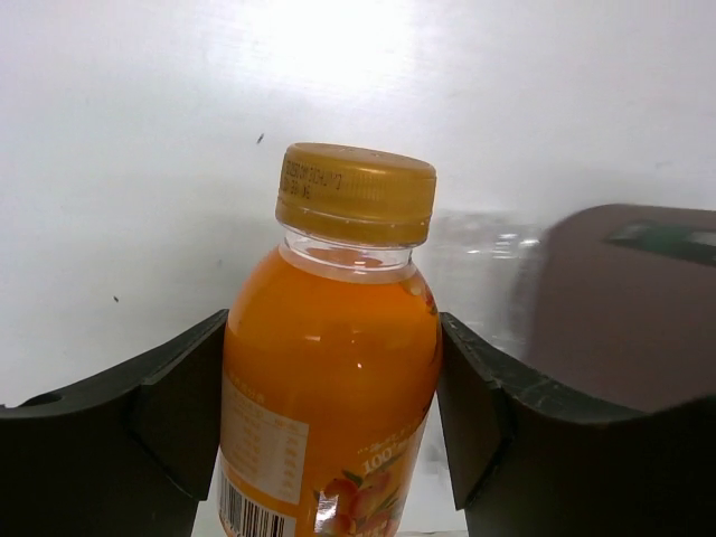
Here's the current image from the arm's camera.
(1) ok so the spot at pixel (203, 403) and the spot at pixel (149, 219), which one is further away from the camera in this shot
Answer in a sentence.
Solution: The spot at pixel (149, 219) lies farther out.
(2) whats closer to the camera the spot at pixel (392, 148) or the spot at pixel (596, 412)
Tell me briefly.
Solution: Going with the spot at pixel (596, 412).
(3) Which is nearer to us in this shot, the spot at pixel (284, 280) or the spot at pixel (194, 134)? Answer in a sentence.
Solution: The closer one is the spot at pixel (284, 280).
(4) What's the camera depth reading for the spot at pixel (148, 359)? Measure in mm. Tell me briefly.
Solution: 99 mm.
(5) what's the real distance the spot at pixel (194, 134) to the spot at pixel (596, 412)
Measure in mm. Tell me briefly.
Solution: Looks like 276 mm.
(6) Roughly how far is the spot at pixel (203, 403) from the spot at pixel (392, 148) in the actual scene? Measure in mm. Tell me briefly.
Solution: ~236 mm
